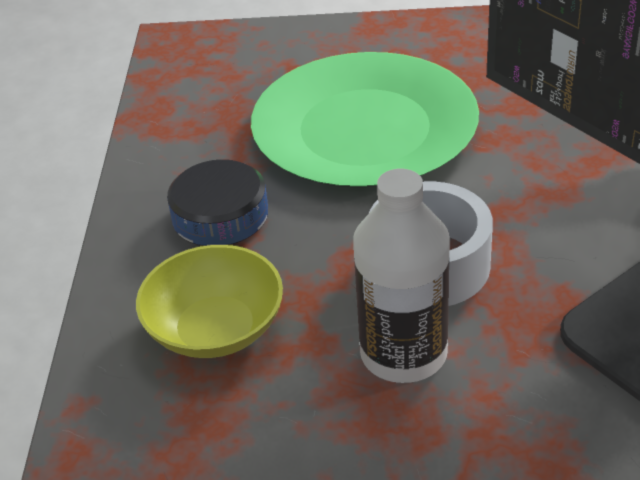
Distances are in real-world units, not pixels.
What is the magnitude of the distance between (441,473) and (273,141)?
0.39 meters

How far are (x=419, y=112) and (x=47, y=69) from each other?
1.69m

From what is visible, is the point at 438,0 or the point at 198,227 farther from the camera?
the point at 438,0

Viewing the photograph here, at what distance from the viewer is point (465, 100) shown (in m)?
1.03

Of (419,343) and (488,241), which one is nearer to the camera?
(419,343)

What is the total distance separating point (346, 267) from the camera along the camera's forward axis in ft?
2.92

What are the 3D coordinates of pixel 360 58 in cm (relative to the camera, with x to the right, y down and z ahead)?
(4.1, -18.5, 109.2)

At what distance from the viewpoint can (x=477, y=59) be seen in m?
1.11

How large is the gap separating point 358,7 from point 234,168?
5.864 ft

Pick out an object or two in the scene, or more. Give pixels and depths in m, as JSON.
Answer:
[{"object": "bottle", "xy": [402, 282], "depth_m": 0.724}, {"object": "bowl", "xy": [209, 300], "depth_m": 0.865}]

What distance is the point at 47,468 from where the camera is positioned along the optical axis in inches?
29.79

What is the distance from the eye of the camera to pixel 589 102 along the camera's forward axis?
78.1 centimetres

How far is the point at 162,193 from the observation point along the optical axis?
3.208 feet

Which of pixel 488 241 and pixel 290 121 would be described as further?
pixel 290 121

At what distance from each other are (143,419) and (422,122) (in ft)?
1.35

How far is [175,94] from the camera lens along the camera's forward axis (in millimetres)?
1096

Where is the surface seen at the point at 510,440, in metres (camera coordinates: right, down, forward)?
(0.133, 0.140, 0.748)

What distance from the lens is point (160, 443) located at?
766 millimetres
